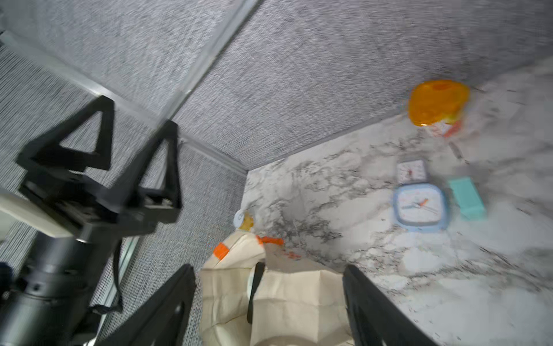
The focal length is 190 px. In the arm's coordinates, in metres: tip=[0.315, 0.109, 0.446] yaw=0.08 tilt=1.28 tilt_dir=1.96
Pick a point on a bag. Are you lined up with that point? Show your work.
Bag: pixel (284, 299)
Spot straight below the gripper: (454, 322)
Gap right in the picture ≈ -0.224 m
Gap up in the picture ≈ 0.033 m
Picture right, in the arm's axes = (cos(yaw), sin(yaw)) = (cos(0.08), sin(0.08)) = (0.997, 0.080)
Picture up, in the arm's axes = (-sin(yaw), cos(yaw)) = (-0.080, 0.997)
Move = gap right * picture right + gap up * picture up = -0.224 * (0.997, 0.080) + 0.033 * (-0.080, 0.997) = (-0.226, 0.015) m
Target = tip + move = (0.315, 0.109) + (-0.226, 0.015) = (0.089, 0.124) m
Distance to move = sqrt((-0.226)^2 + 0.015^2) = 0.226 m
Lined up (within 0.02 m)? 0.226 >= 0.02, so no
